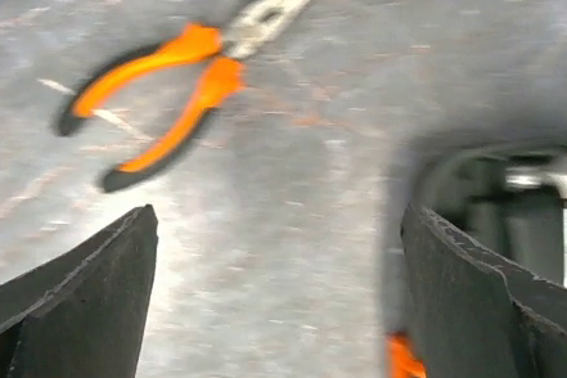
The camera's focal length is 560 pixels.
Q: Going by the picture, should the orange latch @ (405,367) be shifted right or left to make it more off-centre?
A: Right.
Q: Turning the photo 90 degrees so its left edge becomes the bottom, would the orange latch @ (405,367) be below or above the gripper?
A: Above.
Q: Taking the top-left corner as the origin, which would have the maximum y pixel coordinate, the pliers @ (228,45) or the orange latch @ (405,367)?
A: The orange latch.
